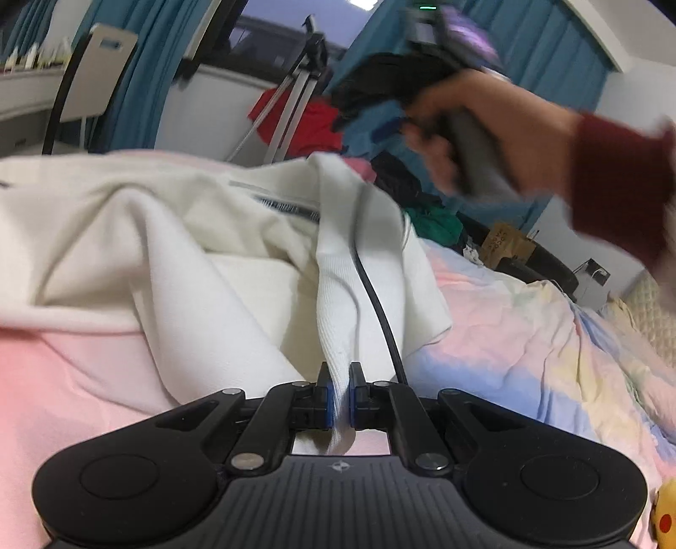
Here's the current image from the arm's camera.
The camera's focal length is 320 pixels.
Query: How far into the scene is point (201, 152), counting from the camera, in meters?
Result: 1.573 meters.
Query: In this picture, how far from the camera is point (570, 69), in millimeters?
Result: 1333 millimeters.
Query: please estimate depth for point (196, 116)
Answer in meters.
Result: 1.455 meters.
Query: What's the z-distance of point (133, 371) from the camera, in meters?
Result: 0.180 meters.
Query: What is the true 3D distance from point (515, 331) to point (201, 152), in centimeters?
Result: 175.6 centimeters.
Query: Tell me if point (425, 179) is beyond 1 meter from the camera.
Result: Yes.
